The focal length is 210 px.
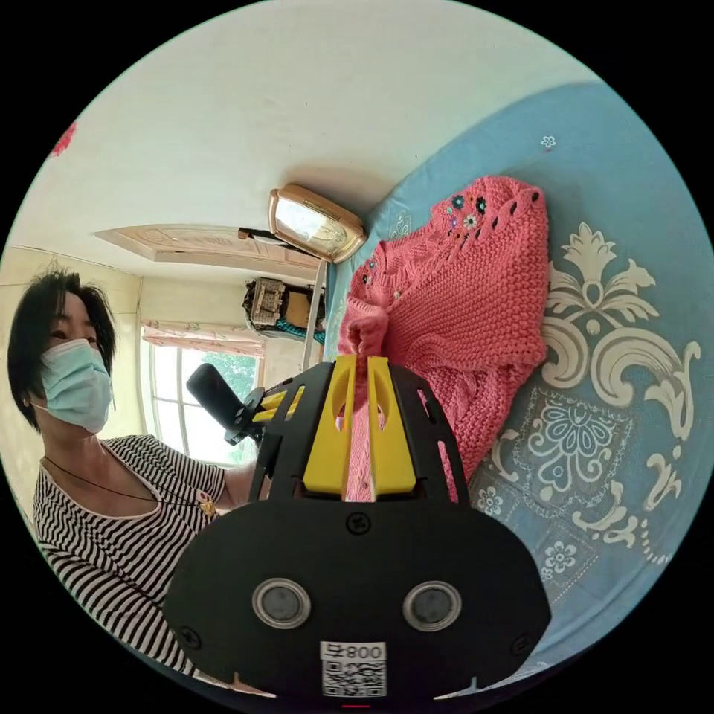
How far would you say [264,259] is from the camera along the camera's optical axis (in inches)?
58.57

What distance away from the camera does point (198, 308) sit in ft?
7.09

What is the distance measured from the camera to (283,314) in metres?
2.00

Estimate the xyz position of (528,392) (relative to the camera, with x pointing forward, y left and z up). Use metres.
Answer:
(0.148, -0.151, -0.027)

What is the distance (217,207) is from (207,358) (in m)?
2.56

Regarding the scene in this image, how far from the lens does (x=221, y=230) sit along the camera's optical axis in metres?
0.86

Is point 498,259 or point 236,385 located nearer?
point 498,259

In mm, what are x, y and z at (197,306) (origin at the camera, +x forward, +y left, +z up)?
(2151, 2094, 724)

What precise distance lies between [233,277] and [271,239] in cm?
154.3

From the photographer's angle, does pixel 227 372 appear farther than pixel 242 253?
Yes

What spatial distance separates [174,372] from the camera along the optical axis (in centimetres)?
236.1

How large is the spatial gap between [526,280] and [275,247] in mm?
1439

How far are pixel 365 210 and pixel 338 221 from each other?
0.10 meters

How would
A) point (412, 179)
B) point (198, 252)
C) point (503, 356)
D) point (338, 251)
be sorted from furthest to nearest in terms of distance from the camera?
point (198, 252) → point (338, 251) → point (412, 179) → point (503, 356)

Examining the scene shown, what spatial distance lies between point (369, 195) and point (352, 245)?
0.18m

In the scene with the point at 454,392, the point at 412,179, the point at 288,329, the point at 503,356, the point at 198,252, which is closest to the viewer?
the point at 503,356

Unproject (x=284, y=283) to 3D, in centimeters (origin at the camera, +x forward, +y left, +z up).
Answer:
(200.6, 78.5, 82.0)

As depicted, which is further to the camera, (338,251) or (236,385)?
(236,385)

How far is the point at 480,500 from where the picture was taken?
16.9cm

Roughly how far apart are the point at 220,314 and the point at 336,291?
2279 mm

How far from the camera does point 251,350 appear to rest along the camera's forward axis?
245.4 cm

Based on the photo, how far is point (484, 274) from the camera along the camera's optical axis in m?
0.17

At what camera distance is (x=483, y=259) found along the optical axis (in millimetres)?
173
